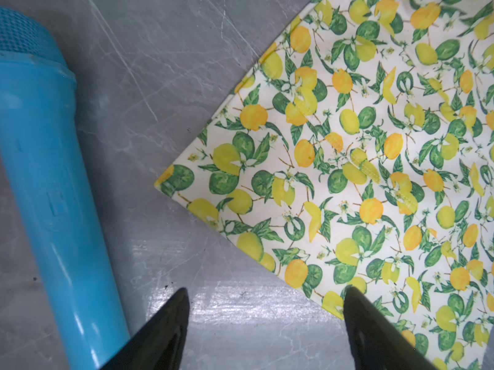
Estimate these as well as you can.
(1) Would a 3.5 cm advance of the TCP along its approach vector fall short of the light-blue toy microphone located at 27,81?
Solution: yes
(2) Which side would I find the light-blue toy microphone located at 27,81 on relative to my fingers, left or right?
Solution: For the light-blue toy microphone located at 27,81, it's left.
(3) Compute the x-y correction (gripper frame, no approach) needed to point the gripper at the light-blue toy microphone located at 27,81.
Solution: The sideways and vertical offset from the gripper's axis to the light-blue toy microphone located at 27,81 is 13.3 cm to the left and 8.3 cm up.
